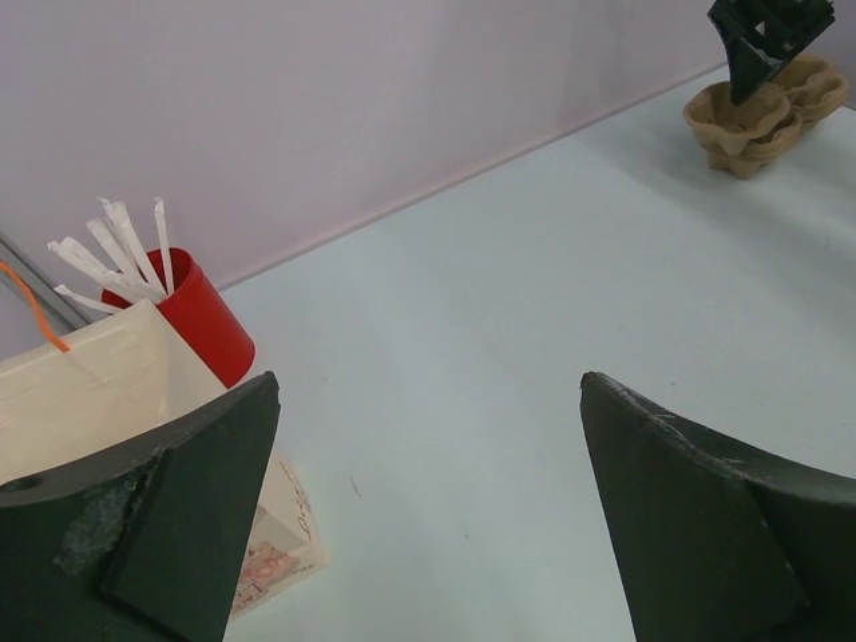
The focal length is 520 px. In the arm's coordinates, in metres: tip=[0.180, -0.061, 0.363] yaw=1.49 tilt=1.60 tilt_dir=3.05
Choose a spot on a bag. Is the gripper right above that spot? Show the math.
Bag: at (95, 388)
Spot straight below the gripper: (522, 637)
Error right in the image: about -0.271 m
Error up in the image: about 0.128 m
Image right, in the arm's axes = (cos(yaw), sin(yaw)) = (cos(1.49), sin(1.49)) = (0.081, 0.997)
Image up, in the arm's axes = (-sin(yaw), cos(yaw)) = (-0.997, 0.081)
Move = error right * image right + error up * image up = -0.271 * (0.081, 0.997) + 0.128 * (-0.997, 0.081) = (-0.150, -0.260) m
Goal = tip + move = (0.180, -0.061) + (-0.150, -0.260) = (0.030, -0.321) m
Length of the move = sqrt((-0.150)^2 + (-0.260)^2) = 0.300 m
Lined up (within 0.02 m)? 0.300 >= 0.02, so no
